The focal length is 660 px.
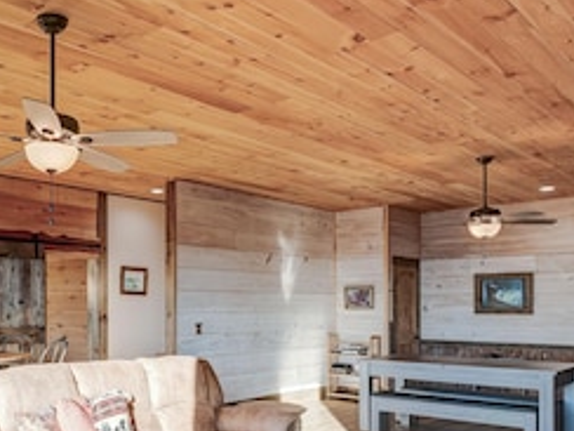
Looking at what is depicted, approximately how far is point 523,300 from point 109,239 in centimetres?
559

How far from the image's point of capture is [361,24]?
354cm

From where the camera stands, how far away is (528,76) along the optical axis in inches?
177

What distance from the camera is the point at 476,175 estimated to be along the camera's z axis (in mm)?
7721

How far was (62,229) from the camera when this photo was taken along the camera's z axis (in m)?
7.26

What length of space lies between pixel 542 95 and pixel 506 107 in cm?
27

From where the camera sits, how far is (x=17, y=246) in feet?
21.9

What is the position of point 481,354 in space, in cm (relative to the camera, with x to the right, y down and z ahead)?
(254, 196, 965)

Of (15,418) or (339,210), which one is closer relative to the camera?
(15,418)

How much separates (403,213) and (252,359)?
3187 millimetres

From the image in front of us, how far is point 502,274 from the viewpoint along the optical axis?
32.2ft

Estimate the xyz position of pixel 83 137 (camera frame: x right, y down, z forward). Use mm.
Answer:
(-1090, -410, 3406)

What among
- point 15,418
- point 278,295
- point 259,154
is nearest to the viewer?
point 15,418

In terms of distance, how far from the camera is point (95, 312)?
761 cm

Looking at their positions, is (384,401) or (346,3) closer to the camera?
(346,3)

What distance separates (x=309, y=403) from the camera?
900 cm

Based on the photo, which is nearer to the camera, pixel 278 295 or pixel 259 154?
pixel 259 154

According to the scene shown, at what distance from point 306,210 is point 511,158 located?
3.41m

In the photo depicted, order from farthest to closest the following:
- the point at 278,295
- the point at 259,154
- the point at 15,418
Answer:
the point at 278,295
the point at 259,154
the point at 15,418

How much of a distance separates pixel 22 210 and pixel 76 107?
111 inches

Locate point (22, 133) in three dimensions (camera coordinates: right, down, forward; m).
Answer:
(-2.18, -0.68, 5.17)

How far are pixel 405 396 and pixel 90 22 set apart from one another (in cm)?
499

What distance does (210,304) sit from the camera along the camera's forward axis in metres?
7.94
